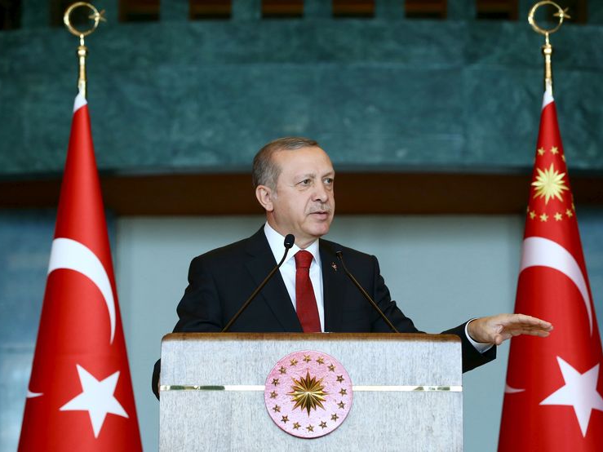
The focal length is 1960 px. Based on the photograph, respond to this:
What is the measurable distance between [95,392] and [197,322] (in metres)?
3.18

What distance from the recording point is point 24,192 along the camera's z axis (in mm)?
11689

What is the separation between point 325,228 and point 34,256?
724 cm

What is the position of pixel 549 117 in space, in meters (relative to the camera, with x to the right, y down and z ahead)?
(1.16, -0.51, 9.14)

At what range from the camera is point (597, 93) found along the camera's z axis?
414 inches

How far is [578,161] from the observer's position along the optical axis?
1041 cm

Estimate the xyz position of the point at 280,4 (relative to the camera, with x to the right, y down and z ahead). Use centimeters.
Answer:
(-13, -137, 1209)

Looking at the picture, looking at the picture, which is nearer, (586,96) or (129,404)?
(129,404)

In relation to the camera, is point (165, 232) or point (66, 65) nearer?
point (66, 65)

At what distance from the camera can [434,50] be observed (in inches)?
408

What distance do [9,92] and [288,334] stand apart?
22.1 ft

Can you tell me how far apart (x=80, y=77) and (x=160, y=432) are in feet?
16.1

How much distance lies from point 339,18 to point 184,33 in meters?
1.19

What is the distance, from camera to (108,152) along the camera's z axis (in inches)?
408

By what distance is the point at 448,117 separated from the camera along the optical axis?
33.7ft

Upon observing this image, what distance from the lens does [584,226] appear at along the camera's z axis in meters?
12.4

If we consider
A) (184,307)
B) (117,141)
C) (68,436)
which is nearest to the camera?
(184,307)

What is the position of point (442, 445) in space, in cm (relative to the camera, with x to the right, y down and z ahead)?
(30, 48, 423)

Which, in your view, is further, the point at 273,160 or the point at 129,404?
the point at 129,404

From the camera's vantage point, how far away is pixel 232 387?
167 inches

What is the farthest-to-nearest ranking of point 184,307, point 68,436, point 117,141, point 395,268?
point 395,268 → point 117,141 → point 68,436 → point 184,307

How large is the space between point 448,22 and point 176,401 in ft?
21.1

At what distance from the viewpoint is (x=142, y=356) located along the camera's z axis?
12.4 meters
